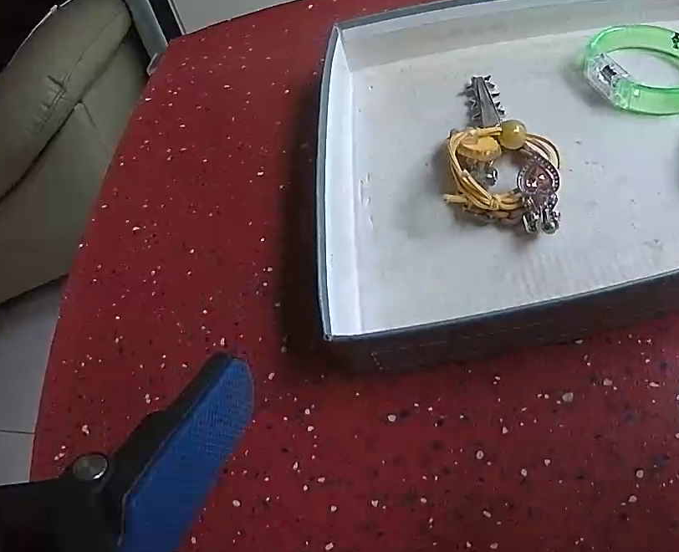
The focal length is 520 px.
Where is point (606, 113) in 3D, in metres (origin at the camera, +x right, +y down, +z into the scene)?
(0.134, -0.082, 0.227)

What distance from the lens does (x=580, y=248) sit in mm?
191

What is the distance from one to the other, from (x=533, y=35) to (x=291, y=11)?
215 mm

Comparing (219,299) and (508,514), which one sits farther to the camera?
(219,299)

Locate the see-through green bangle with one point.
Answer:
[647,70]

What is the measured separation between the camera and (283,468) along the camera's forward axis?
0.185 m

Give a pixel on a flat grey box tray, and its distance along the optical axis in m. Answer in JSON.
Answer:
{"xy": [627, 297], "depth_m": 0.148}

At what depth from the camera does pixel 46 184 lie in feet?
2.598

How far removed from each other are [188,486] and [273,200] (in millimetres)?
194

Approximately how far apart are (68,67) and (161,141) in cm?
54.8

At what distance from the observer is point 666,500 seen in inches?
5.25

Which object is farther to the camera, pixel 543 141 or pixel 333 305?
pixel 543 141

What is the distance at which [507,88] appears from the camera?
0.259 metres

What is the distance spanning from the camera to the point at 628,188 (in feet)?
0.652

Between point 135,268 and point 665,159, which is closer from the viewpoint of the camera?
point 665,159

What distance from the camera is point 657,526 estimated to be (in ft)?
0.427

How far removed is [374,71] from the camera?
30.2 cm

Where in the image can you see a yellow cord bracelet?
[502,172]

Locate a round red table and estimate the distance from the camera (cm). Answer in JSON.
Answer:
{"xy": [460, 514], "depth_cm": 15.7}

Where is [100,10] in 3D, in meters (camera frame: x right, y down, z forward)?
(-0.496, -0.478, 0.833)

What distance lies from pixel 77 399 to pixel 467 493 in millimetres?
192
